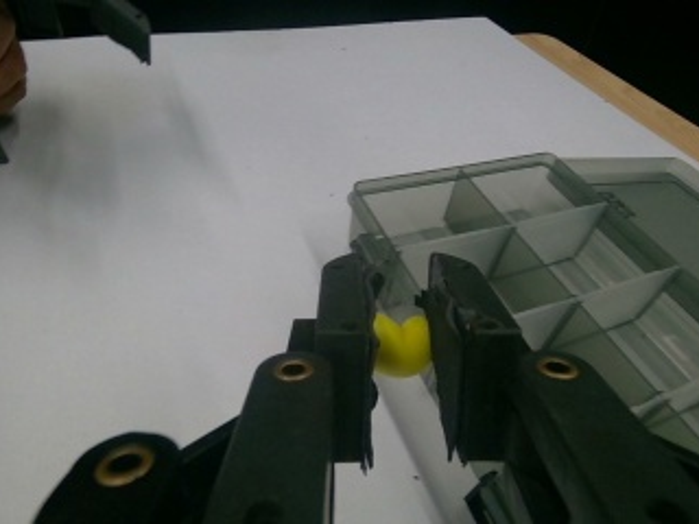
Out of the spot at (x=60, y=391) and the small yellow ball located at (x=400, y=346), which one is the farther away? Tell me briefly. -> That's the spot at (x=60, y=391).
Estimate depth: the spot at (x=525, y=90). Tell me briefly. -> 431 mm from the camera.
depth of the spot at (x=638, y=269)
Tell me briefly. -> Maybe 240 mm.
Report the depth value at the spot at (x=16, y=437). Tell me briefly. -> Close to 179 mm.
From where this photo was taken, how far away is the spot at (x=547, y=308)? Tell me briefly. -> It's roughly 194 mm from the lens.
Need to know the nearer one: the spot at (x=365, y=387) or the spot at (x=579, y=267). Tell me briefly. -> The spot at (x=365, y=387) is the nearer one.
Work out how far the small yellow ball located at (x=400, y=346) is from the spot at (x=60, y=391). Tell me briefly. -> approx 166 mm
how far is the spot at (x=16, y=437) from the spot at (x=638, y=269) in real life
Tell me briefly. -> 288 mm or so.
